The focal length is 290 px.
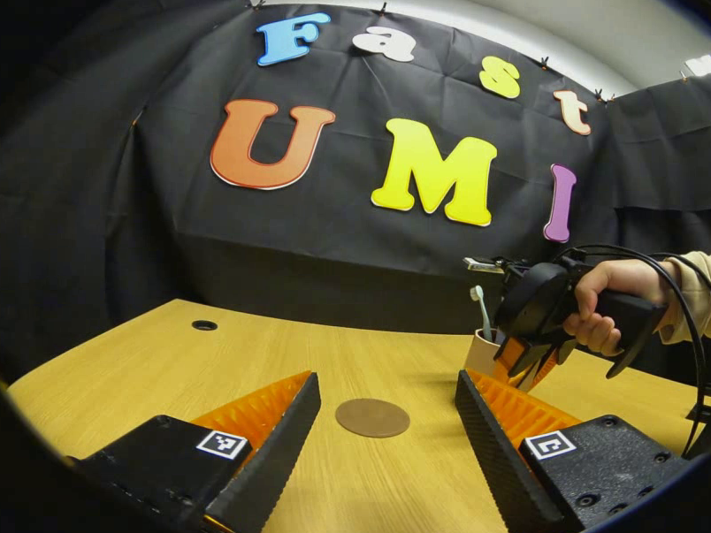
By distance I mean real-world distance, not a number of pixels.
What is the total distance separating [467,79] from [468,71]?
0.157 feet

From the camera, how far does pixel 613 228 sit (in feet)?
2.44

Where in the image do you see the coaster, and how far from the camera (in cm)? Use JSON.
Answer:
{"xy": [372, 417], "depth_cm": 28.5}

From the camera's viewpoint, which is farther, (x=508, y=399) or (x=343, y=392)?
(x=343, y=392)

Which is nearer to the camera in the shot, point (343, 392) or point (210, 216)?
point (343, 392)

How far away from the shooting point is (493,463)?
0.07 metres

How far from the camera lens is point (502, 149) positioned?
0.71 metres

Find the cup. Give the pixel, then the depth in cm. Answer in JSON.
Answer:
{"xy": [482, 352], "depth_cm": 33.4}

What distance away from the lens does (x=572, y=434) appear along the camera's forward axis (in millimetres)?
56

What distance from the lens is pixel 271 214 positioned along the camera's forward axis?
604 millimetres

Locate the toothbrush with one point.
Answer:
(479,306)

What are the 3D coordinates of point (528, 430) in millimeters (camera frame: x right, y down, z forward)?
(62, 73, 75)

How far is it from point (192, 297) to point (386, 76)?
0.85 meters

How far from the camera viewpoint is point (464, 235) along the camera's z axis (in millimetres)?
701

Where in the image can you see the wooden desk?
[123,369]

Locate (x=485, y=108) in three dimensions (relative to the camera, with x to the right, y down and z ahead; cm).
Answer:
(39.2, -57.5, 69.8)

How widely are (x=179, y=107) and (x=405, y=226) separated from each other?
27.65 inches

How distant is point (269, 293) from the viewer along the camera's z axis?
61.6 centimetres

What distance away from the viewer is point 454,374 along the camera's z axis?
1.427 feet

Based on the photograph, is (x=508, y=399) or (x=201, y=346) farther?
(x=201, y=346)

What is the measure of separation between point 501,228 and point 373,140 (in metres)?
0.45
